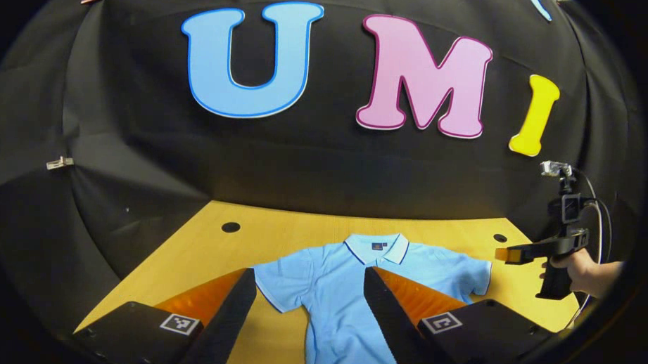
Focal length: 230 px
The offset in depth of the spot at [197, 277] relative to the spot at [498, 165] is -16 centimetres.
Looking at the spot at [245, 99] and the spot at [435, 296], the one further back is the spot at [245, 99].
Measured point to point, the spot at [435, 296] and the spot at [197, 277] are 45 centimetres apart.
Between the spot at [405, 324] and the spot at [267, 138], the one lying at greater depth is the spot at [267, 138].
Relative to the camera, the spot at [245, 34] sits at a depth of 38 centimetres.
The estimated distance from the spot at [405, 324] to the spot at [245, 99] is 50 centimetres.
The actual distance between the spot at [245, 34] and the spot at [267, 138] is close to 29 centimetres.
